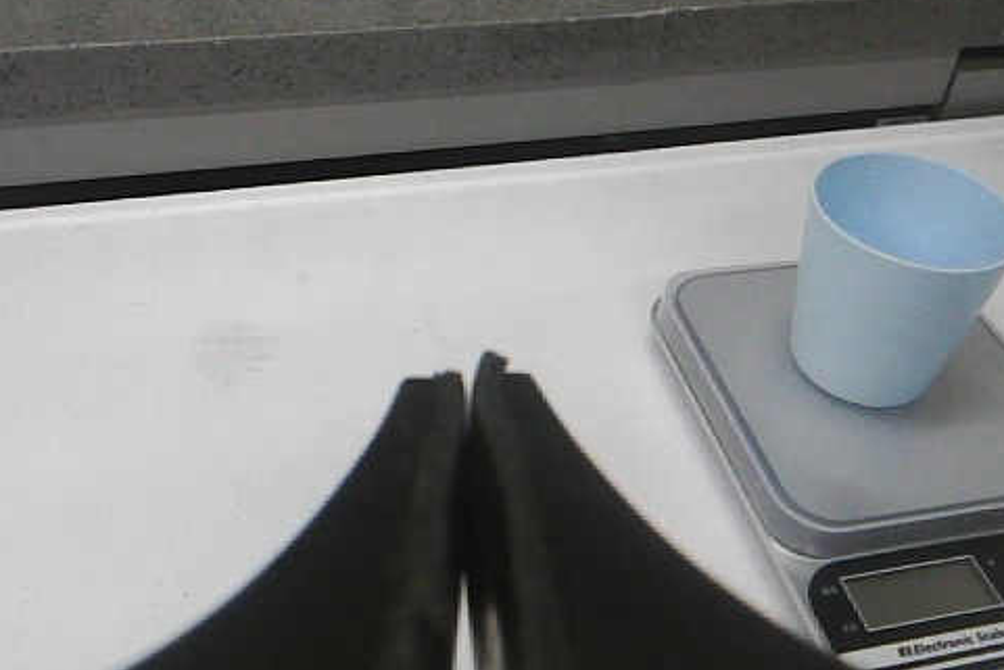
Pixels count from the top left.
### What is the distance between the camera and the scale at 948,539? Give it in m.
About 0.388 m.

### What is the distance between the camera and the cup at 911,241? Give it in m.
About 0.415 m.

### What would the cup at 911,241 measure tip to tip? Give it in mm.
Best guess, 100 mm.

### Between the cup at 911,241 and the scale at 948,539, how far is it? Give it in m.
Close to 0.114 m.

